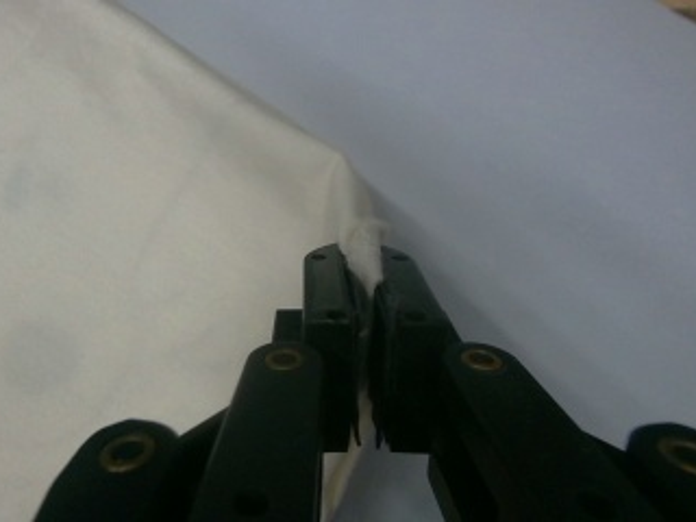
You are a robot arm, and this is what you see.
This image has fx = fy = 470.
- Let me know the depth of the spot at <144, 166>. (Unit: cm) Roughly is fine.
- 15 centimetres.
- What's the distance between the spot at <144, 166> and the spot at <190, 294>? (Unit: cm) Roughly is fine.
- 5 centimetres.
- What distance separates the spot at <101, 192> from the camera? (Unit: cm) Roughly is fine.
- 15 centimetres.
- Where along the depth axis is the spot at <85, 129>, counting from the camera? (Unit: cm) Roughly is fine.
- 16 centimetres.
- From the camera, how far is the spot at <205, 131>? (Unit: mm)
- 158 millimetres.
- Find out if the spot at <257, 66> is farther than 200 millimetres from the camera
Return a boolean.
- False
